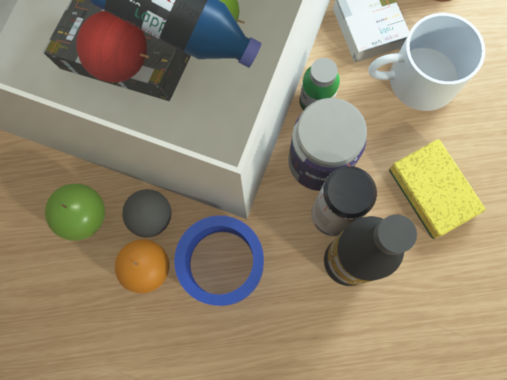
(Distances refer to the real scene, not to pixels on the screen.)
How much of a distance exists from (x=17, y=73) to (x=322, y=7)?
400 millimetres

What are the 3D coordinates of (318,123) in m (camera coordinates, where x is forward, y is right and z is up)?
(0.550, 0.067, 0.069)

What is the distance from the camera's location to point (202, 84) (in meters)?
0.68

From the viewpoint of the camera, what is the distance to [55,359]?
612 millimetres

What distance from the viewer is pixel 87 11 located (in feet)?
2.16

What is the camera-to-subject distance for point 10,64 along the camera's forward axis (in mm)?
693

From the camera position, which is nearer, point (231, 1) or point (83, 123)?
point (83, 123)

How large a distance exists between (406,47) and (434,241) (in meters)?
0.23

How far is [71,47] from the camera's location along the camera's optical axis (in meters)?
0.65

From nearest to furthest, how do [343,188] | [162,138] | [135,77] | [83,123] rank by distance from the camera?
1. [83,123]
2. [343,188]
3. [135,77]
4. [162,138]

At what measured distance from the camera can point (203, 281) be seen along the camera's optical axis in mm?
630

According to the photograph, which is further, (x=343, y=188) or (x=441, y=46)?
(x=441, y=46)

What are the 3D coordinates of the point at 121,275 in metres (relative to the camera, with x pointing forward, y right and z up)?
(0.583, -0.146, -0.094)

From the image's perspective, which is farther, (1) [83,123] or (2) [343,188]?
(2) [343,188]

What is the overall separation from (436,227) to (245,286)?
0.23 m

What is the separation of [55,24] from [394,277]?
546 mm

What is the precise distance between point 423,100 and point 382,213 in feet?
0.48

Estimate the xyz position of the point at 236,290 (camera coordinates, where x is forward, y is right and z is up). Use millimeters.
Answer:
(580, -19, -111)

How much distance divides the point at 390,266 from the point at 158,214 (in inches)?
10.46

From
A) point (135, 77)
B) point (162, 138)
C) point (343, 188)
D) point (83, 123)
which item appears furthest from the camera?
point (162, 138)

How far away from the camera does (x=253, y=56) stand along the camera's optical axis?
561mm

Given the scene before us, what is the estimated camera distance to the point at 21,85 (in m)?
0.69

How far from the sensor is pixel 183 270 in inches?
23.05
